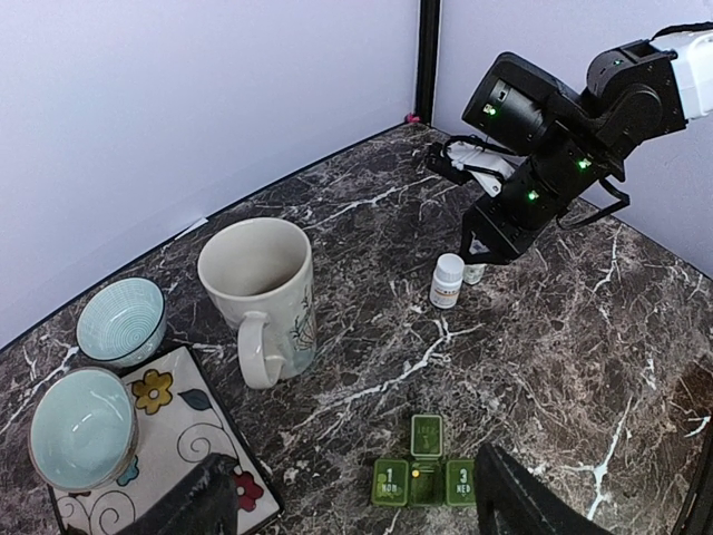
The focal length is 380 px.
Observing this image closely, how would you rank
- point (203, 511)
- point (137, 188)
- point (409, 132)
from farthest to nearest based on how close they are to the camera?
point (409, 132), point (137, 188), point (203, 511)

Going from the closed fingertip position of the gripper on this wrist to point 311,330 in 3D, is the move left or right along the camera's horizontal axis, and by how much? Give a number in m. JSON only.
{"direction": "left", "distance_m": 0.035}

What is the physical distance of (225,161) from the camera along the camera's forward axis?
56.0cm

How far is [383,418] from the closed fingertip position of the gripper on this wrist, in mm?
260

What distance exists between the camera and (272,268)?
34.7 cm

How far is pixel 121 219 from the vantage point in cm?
48.0

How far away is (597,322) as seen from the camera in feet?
1.293

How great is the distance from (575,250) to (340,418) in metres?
0.400

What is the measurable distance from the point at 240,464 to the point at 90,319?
0.769 ft

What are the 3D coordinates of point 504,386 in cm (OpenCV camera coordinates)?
(15.8, 11.7, 35.1)

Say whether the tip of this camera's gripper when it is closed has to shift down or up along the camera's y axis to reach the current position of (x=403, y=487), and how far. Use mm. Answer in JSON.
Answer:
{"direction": "down", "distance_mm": 120}

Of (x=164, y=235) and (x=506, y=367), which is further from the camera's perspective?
(x=164, y=235)

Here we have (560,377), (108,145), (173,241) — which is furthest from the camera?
(173,241)

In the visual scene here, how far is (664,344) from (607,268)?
139 mm

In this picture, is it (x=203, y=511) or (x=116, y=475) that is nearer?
(x=203, y=511)

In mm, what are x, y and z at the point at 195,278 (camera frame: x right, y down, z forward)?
(-197, 11, 470)

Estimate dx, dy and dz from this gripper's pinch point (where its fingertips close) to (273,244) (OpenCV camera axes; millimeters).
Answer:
(-68, -76, 242)

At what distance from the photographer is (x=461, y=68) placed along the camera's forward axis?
27.53 inches

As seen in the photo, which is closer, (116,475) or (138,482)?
(116,475)

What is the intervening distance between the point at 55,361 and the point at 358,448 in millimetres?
385

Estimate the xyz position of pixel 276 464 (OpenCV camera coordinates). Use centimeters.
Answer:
(-6.3, 17.3, 30.7)

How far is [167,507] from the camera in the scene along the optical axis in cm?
6.2

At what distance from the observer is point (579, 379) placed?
346 millimetres

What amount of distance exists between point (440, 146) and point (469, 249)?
0.113m

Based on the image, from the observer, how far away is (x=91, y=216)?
443 mm

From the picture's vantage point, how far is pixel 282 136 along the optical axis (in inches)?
24.07

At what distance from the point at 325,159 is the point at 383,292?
0.319 meters
